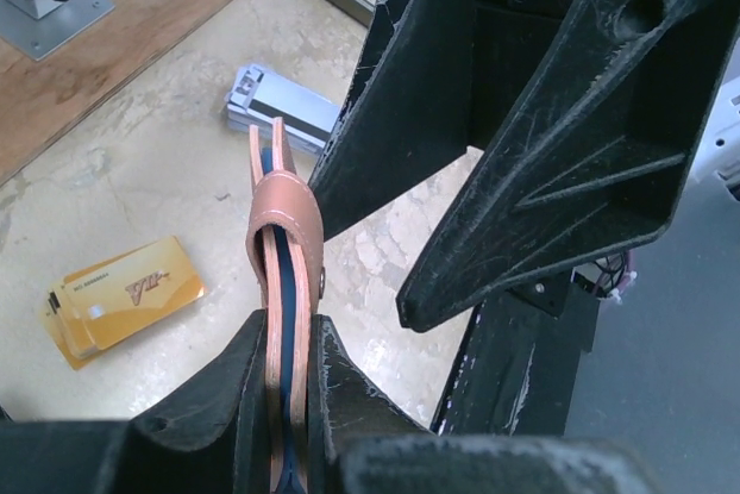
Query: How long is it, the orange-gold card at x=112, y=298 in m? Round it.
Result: Approximately 0.11 metres.
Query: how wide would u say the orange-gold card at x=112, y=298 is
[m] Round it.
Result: Approximately 0.06 metres.
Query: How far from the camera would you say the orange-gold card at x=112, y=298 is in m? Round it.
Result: Approximately 0.36 metres.
